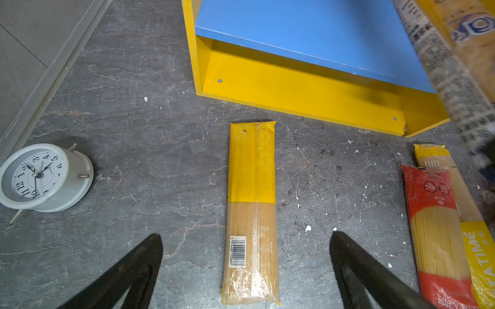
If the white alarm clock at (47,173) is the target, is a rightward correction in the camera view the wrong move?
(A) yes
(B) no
(A)
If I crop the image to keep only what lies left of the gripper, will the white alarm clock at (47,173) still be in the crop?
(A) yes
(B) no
(A)
